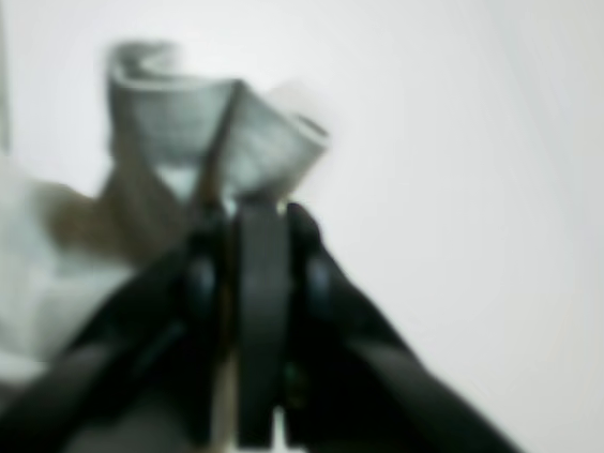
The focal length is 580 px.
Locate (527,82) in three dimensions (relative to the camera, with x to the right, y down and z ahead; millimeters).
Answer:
(93, -59, 261)

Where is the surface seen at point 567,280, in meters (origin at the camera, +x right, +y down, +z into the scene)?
(0.110, 0.023, 0.256)

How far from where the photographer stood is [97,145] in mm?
192

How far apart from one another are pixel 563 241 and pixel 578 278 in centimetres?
1.7

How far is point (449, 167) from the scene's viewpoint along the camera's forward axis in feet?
0.794

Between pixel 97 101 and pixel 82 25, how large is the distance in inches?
1.03

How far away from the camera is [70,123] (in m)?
0.190

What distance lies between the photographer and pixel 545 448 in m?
0.243

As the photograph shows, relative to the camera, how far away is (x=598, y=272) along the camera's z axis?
26.2 centimetres

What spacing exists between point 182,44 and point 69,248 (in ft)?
0.273

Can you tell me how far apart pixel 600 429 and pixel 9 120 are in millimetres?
261

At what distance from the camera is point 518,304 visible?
0.807 ft

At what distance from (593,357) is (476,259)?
0.070m

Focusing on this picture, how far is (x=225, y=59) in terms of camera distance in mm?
213

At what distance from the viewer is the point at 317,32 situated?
0.228 m

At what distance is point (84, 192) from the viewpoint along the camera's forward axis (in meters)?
0.186

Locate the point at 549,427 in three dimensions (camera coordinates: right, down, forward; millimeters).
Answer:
(101, 83, 244)

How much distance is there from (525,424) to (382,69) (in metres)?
0.153
